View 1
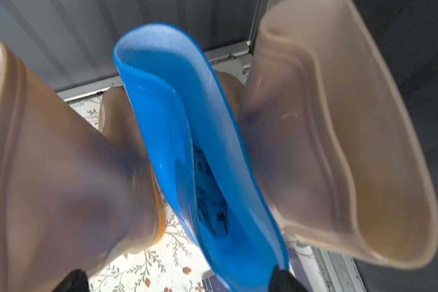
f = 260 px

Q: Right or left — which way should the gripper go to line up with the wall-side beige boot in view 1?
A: right
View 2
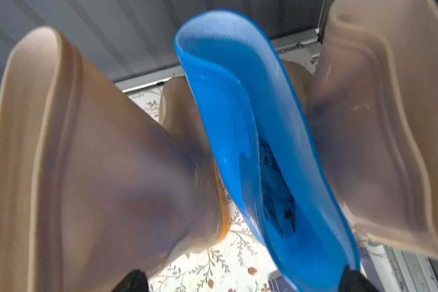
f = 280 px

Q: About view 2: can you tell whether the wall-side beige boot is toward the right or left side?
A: right
